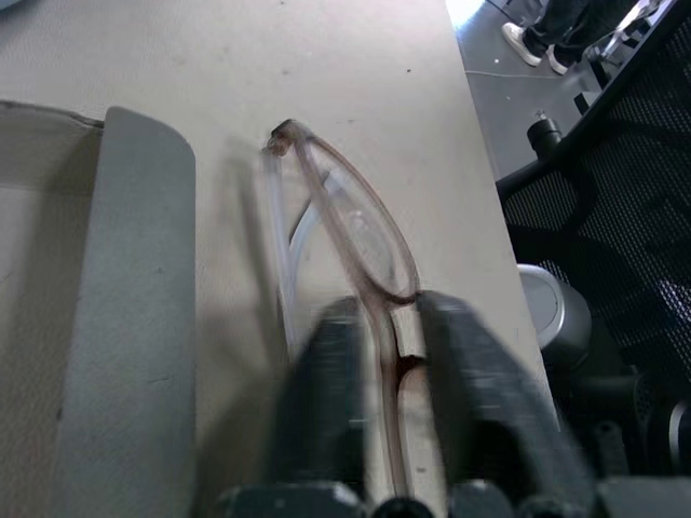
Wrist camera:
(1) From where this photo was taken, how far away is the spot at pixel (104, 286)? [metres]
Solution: The camera is 0.071m from the spot at pixel (104, 286).
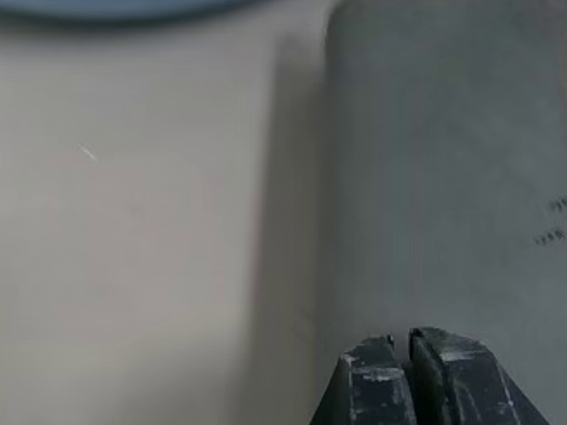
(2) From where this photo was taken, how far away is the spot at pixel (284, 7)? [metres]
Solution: The camera is 0.189m from the spot at pixel (284, 7).
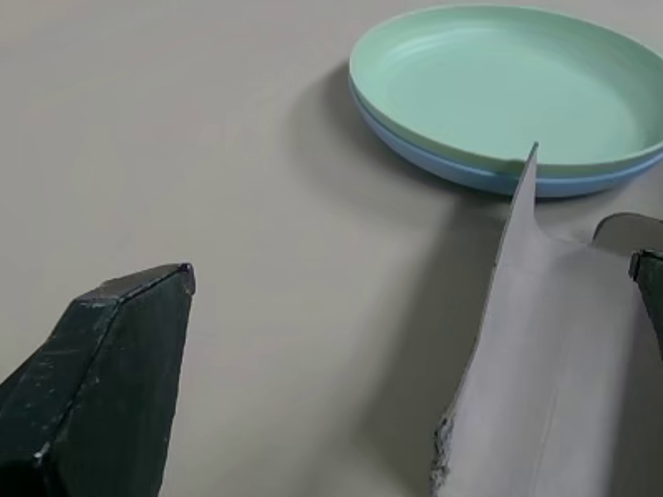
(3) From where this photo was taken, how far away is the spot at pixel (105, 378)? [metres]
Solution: The camera is 0.071m from the spot at pixel (105, 378).
